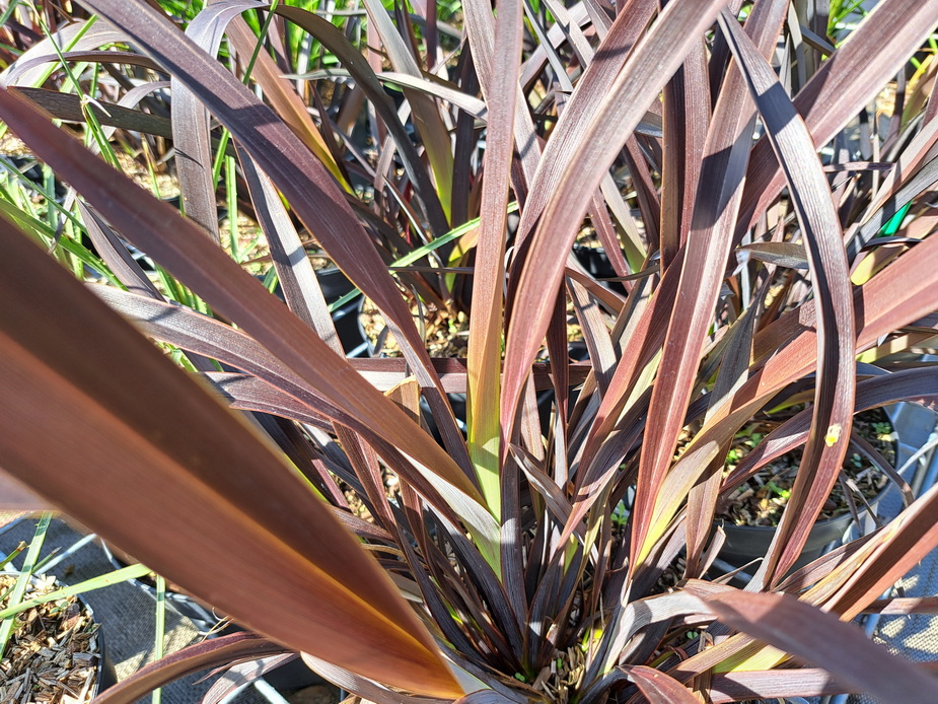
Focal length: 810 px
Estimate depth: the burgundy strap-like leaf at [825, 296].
About 581 millimeters.

